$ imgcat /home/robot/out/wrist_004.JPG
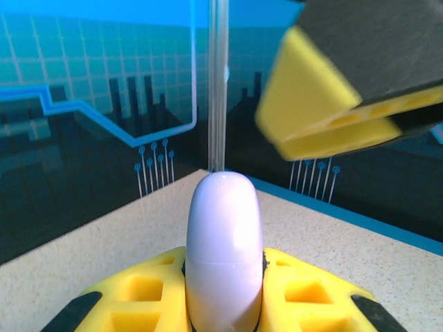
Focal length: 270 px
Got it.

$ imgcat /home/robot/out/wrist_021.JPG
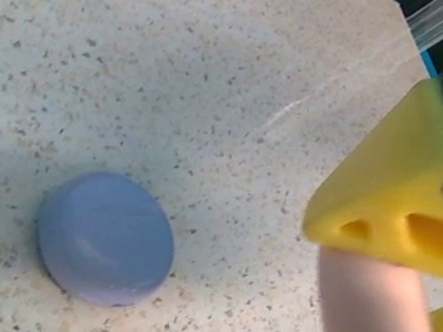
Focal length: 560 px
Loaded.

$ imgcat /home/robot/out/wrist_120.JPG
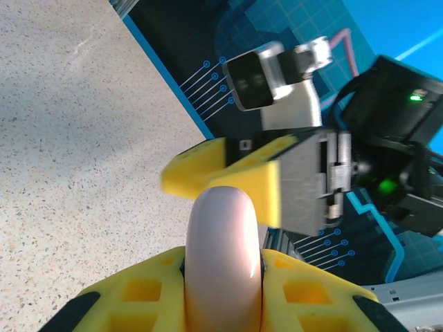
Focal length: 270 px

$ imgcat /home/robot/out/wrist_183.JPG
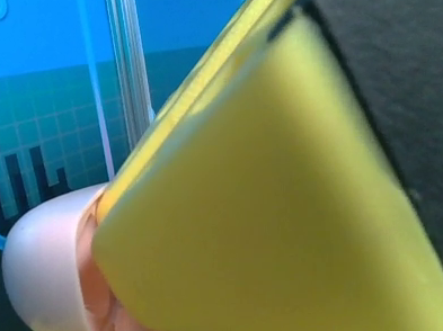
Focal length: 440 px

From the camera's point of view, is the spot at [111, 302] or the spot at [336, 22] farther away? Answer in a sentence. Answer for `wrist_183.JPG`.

Given the spot at [336, 22] and the spot at [111, 302], the farther one from the lens is the spot at [111, 302].

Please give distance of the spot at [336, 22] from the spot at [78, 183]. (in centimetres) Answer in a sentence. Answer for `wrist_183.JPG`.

Measured point to point, the spot at [336, 22] and the spot at [78, 183] are 71.2 centimetres apart.

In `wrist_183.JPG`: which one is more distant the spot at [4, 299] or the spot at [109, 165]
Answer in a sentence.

Comparing the spot at [109, 165] and the spot at [4, 299], the more distant object is the spot at [109, 165].

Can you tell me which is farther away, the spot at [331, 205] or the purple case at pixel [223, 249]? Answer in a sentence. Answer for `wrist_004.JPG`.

Of the spot at [331, 205] and the purple case at pixel [223, 249], the one sitting further away is the spot at [331, 205].

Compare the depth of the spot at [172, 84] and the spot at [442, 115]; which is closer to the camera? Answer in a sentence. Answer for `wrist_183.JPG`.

From the camera's viewpoint, the closer of the spot at [172, 84] and the spot at [442, 115] is the spot at [442, 115].

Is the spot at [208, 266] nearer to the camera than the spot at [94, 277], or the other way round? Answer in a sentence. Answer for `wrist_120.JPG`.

Between the spot at [94, 277] and the spot at [208, 266], the one closer to the camera is the spot at [208, 266].

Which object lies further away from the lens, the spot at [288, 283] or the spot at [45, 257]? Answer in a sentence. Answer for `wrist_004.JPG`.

Comparing the spot at [288, 283] with the spot at [45, 257], the object at greater depth is the spot at [45, 257].

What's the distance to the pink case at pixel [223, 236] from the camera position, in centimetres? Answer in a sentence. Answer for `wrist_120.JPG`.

The pink case at pixel [223, 236] has a depth from the camera of 6.7 centimetres.

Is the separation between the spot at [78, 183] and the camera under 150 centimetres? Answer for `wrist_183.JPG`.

Yes

